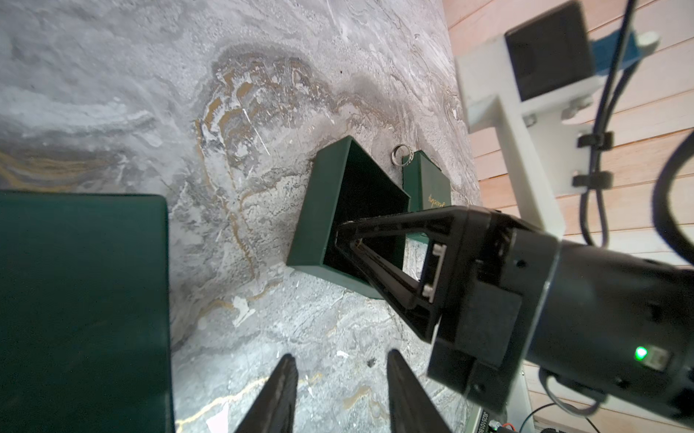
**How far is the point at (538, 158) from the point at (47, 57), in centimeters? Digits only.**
19.1

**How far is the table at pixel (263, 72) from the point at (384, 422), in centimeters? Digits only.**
25.5

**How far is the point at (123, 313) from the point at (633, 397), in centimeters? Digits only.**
16.6

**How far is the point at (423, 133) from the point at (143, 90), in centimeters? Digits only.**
29.6

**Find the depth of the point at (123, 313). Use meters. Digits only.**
0.067

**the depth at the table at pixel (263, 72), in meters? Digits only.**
0.155

